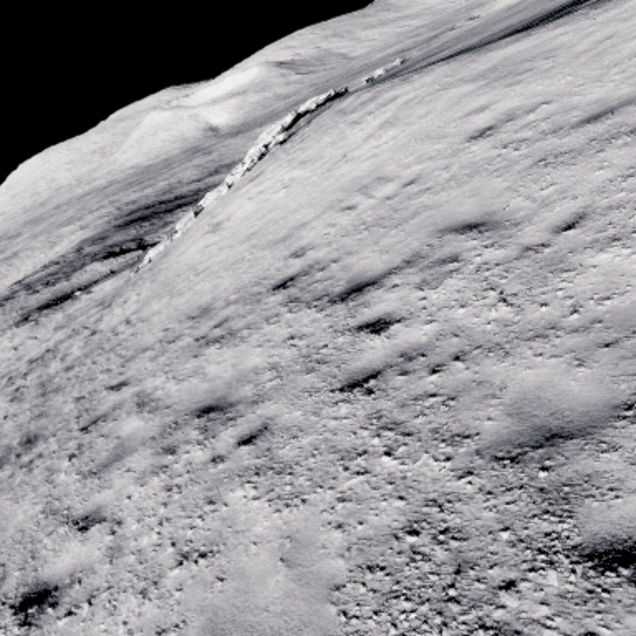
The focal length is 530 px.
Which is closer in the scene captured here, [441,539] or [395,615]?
[395,615]

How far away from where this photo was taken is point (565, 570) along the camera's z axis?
8.84ft

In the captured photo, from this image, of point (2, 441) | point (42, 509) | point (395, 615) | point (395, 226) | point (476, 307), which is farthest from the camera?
point (2, 441)

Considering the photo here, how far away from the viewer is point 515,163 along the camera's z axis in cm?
785

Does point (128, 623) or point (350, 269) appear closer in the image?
point (128, 623)

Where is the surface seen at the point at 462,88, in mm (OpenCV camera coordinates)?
(3035, -4684, 11632)

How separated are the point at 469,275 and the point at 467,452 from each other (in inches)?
109

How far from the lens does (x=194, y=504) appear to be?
5131mm

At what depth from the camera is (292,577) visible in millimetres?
3611

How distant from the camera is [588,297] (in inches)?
187

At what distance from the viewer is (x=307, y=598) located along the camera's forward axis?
3.38 meters

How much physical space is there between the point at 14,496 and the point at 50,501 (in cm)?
154

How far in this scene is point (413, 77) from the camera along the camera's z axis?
1456 cm

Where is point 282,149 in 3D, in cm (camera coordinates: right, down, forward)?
(-120, -565, 1917)

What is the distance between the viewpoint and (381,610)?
3027 mm

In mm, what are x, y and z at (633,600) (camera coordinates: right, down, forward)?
(1548, 1386, 2402)

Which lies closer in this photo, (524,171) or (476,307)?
(476,307)

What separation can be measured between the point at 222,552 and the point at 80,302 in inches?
1181

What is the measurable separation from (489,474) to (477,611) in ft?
3.36

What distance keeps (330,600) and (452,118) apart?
9.59 metres

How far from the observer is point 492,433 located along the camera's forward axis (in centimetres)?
388

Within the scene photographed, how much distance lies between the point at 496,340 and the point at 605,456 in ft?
6.02

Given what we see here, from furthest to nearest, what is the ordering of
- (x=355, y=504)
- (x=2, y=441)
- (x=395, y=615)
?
(x=2, y=441)
(x=355, y=504)
(x=395, y=615)
